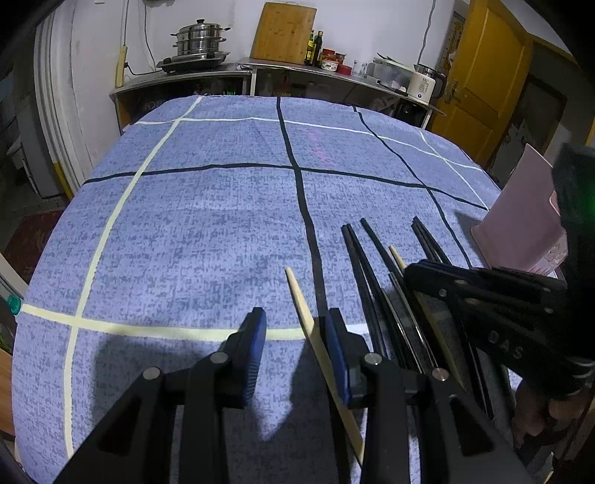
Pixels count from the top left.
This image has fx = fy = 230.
the point at (140, 278) depth	0.12 m
distance camera to the point at (301, 281)	0.14 m
sensor-to-point at (389, 366) distance	0.07 m
less depth (the point at (323, 207) vs the point at (246, 321))	the point at (246, 321)
camera range to the point at (348, 90)	1.16 m
